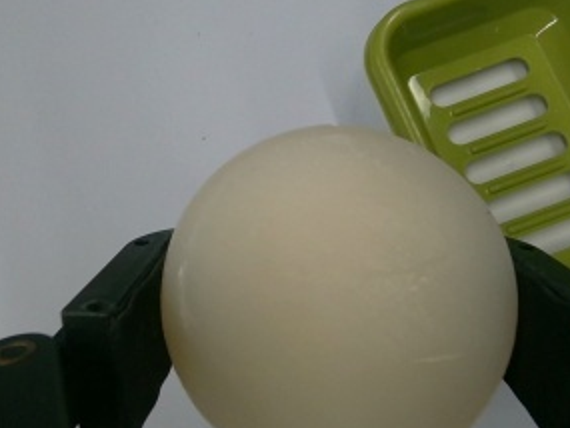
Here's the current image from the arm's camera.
How far is the dish @ (549, 135) from where the picture was taken, in cm? Round it. Write numbers in words.
eighteen centimetres

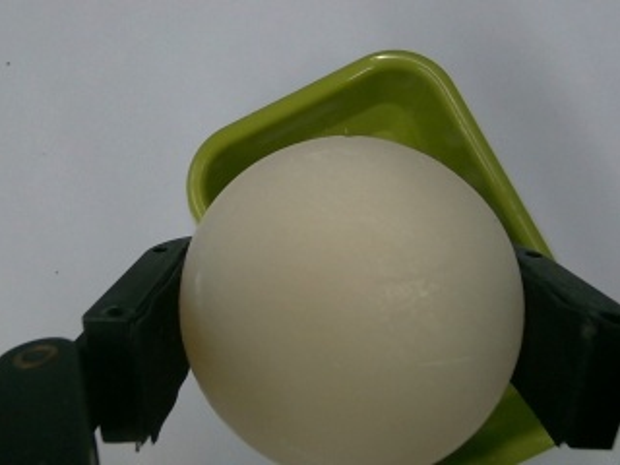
How far is the smooth cream-white ball @ (351, 299) from where the picture was taken, in cm? Round it. Write numbers in words.
seven centimetres

